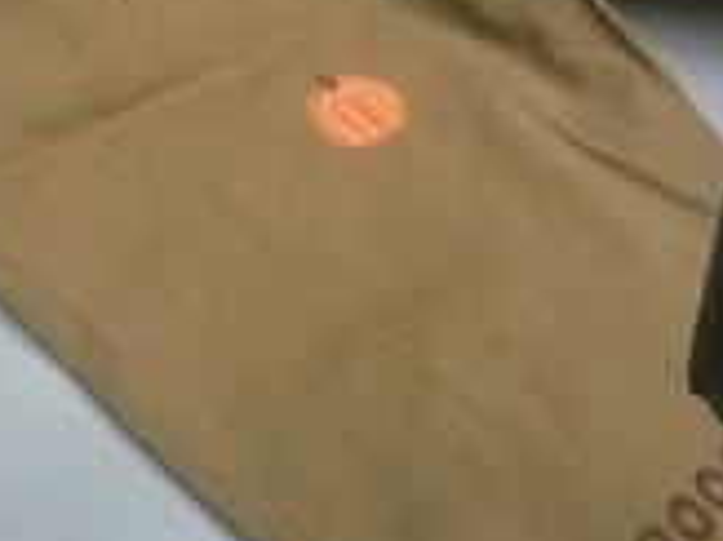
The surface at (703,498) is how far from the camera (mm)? 204 mm
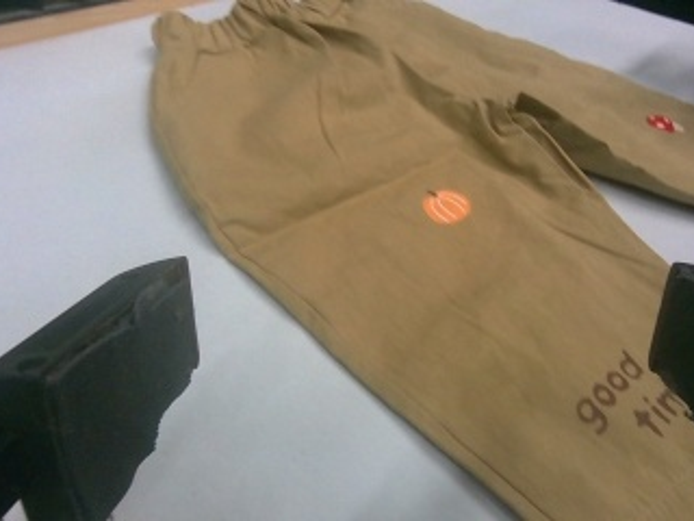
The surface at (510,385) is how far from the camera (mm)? 179 mm
